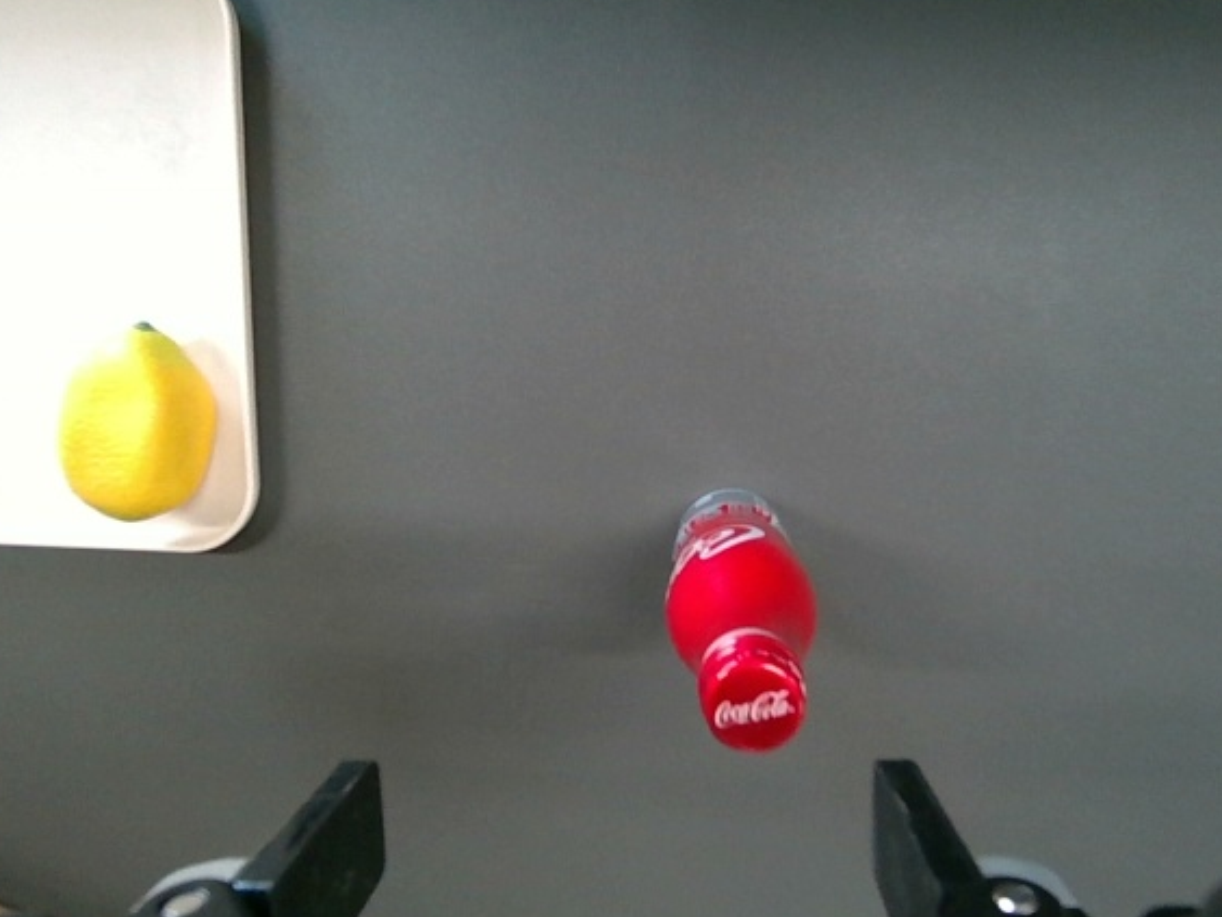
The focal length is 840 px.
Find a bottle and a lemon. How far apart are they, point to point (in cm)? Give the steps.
Bottle: pixel (742, 612), depth ≈ 24.6 cm
Lemon: pixel (135, 423), depth ≈ 34.3 cm
Difference across the image ≈ 25.1 cm
Depth difference = 34.3 - 24.6 = 9.7 cm
Distance = sqrt(difference across the image^2 + depth difference^2) = sqrt(25.1^2 + 9.7^2) = 26.9 cm
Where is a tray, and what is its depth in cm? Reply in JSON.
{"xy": [232, 295], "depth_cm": 37.5}
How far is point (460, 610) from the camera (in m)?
0.398
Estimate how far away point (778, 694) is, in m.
0.213
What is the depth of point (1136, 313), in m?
0.368
